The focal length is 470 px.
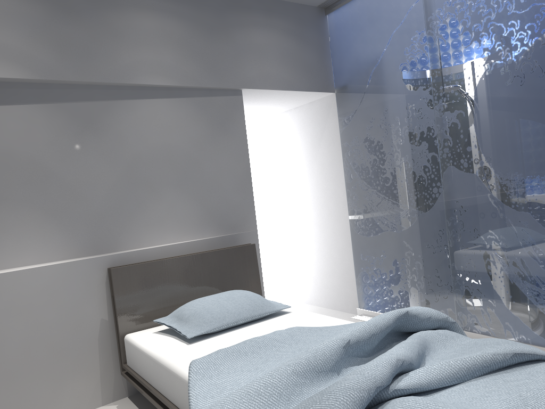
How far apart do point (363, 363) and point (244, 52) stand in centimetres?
262

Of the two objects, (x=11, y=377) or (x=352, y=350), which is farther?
(x=11, y=377)

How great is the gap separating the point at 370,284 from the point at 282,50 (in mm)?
2096

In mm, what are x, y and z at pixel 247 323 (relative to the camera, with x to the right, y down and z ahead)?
(-145, 699, 2773)

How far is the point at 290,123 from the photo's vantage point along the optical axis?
189 inches

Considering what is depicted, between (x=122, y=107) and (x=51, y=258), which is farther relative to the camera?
(x=122, y=107)

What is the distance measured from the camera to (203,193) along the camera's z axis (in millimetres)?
3454

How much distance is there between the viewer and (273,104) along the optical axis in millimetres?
4398

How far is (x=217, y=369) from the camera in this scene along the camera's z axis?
1.93m

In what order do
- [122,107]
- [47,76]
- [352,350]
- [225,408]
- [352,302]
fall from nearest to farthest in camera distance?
[225,408] < [352,350] < [47,76] < [122,107] < [352,302]

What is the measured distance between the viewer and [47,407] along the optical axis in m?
2.67

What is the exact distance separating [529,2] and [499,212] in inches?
48.5

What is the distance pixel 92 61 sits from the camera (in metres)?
3.00

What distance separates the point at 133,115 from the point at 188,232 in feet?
2.92

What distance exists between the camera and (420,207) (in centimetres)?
352

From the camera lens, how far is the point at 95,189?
9.98 feet

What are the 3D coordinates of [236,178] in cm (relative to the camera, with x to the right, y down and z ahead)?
(-28, -20, 361)

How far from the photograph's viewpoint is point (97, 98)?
10.1 feet

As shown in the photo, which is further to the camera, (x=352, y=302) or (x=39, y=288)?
(x=352, y=302)

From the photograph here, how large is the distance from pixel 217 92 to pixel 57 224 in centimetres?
148

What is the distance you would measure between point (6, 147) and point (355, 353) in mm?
2301

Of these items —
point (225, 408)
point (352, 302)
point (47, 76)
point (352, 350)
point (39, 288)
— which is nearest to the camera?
point (225, 408)

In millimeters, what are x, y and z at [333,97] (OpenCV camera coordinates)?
(546, -960, 4225)
